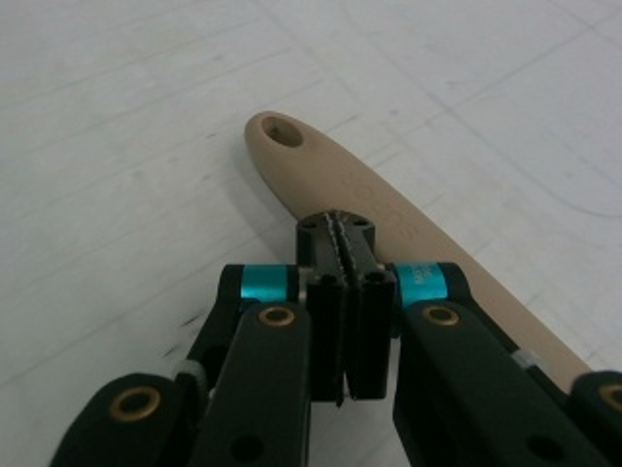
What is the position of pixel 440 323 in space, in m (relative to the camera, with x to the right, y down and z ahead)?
(0.020, 0.014, 0.066)

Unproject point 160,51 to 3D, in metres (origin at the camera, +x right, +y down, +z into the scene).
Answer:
(-0.053, -0.064, 0.144)

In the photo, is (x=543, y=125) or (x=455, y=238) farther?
(x=543, y=125)

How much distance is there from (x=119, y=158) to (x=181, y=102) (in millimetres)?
29

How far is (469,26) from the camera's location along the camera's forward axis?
0.594 feet

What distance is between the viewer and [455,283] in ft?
0.26

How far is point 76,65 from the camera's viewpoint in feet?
0.44

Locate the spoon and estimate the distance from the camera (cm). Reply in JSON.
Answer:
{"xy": [381, 220], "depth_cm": 9.6}

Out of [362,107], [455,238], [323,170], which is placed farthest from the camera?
[362,107]

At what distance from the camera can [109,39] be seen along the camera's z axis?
0.14 metres

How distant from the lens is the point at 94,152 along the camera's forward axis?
120 mm

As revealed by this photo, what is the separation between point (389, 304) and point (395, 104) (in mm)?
99

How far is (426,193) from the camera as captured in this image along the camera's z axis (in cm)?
13.3

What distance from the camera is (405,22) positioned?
175 mm

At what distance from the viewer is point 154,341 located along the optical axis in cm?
9.7

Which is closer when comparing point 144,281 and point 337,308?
point 337,308

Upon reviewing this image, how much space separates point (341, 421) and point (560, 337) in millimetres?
65
